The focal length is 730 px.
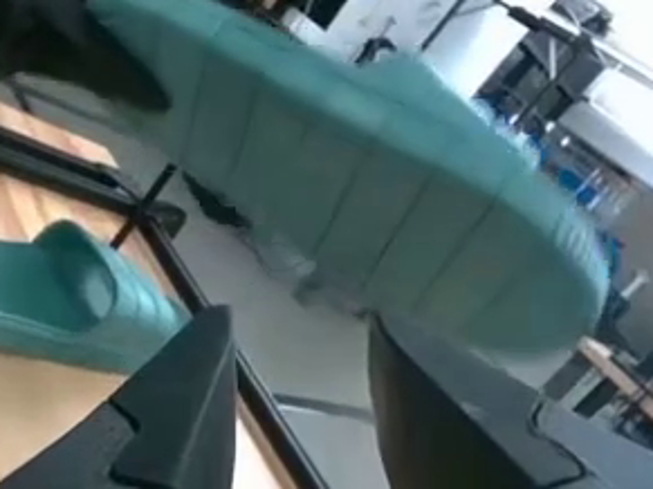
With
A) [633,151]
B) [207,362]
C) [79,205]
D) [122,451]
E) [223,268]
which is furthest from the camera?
[633,151]

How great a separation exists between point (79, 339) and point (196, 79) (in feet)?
0.79

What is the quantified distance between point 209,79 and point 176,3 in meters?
0.04

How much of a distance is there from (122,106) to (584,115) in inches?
193.98

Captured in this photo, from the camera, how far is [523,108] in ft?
15.83

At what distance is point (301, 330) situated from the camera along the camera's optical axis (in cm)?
349.3

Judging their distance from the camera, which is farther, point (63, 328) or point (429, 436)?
point (63, 328)

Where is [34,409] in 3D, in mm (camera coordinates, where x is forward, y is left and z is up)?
(433, 178, -100)

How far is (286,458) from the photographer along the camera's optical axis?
672mm

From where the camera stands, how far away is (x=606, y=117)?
481.9cm

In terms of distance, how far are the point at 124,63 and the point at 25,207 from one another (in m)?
0.47

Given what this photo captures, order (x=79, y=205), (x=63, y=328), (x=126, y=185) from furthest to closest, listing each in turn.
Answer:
(x=126, y=185) → (x=79, y=205) → (x=63, y=328)

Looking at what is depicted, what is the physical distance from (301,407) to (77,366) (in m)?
2.44

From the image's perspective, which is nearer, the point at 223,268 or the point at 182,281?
the point at 182,281

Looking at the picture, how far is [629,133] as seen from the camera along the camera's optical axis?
15.676 feet

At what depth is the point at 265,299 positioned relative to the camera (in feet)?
11.52

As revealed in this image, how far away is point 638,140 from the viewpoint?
4.76m

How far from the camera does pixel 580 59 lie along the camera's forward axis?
15.583 ft

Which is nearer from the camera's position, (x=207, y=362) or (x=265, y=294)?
(x=207, y=362)

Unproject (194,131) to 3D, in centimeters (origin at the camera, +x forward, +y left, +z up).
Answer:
(31.6, 5.9, 5.0)

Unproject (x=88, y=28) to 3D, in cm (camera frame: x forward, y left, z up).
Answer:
(29.8, 10.1, 9.2)

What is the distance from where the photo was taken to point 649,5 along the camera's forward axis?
4.64 m

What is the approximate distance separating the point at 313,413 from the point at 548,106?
288.8cm
